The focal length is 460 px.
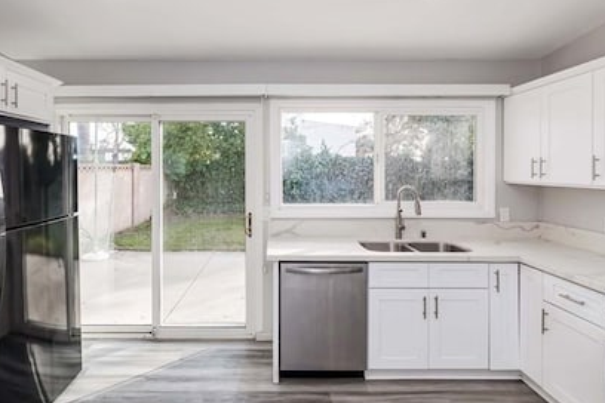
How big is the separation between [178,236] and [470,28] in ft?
9.37

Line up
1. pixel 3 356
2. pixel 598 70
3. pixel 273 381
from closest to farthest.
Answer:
pixel 3 356, pixel 598 70, pixel 273 381

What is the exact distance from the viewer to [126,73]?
3.74 m

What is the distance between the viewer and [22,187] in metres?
2.37

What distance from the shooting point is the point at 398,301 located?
3.21 metres

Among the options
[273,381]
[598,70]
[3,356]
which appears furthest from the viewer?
[273,381]

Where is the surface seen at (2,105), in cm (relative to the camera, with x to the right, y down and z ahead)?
(-170, -54, 246)

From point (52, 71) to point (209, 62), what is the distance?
1343 mm

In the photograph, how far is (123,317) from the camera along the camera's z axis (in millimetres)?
4001

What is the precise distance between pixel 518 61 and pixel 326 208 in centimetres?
204

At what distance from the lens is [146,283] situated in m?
4.01

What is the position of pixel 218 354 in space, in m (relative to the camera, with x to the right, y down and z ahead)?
(-0.66, 1.18, 3.63)

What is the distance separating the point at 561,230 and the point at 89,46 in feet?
12.9

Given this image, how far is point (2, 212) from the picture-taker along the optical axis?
2.17 metres

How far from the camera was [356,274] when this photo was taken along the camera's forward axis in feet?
10.5

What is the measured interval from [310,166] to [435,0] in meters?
1.66

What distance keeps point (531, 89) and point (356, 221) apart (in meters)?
1.67

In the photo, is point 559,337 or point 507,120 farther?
point 507,120

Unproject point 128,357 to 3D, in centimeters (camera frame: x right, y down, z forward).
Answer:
(-134, 118, 353)

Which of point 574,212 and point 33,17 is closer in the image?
point 33,17

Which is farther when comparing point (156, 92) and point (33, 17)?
point (156, 92)

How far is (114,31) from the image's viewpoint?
3.16 metres

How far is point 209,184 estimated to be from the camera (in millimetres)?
3945
